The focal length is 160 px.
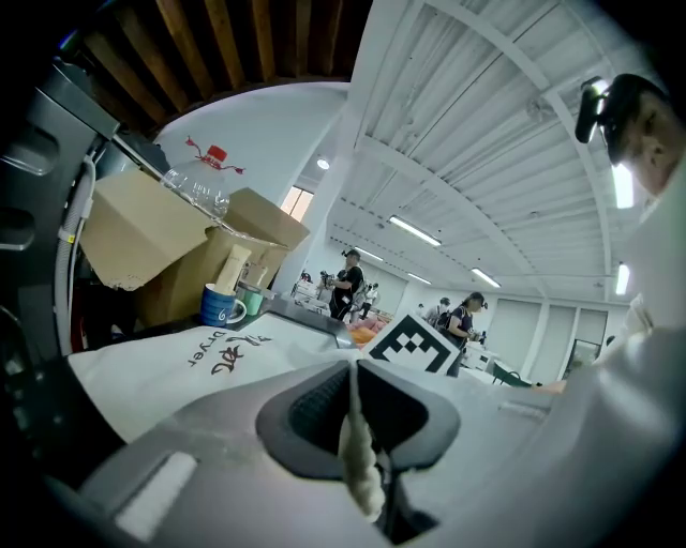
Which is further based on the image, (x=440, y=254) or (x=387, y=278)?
(x=387, y=278)

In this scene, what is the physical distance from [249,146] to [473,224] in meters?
3.12

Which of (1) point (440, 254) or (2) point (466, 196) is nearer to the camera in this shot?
(2) point (466, 196)

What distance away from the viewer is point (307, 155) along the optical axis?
1.02 meters

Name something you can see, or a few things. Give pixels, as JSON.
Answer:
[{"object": "printed bag", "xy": [204, 359]}]

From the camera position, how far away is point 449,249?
132.00 inches

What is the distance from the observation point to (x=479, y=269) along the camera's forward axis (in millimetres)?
3234

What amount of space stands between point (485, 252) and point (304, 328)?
3.70 metres

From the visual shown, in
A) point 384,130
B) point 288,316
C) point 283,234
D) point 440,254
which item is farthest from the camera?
point 440,254

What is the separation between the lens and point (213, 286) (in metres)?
0.32

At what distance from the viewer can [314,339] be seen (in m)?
0.56

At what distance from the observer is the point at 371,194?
284.3 centimetres

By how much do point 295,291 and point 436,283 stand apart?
449.5 centimetres

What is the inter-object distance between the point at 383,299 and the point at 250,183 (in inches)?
166.03

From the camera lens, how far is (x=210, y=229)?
29.7 centimetres

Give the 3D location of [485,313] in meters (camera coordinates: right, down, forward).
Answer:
(3.888, 0.986, 3.711)

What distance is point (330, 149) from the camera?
2237 mm

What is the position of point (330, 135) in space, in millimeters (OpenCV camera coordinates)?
(-247, -2130, 1935)
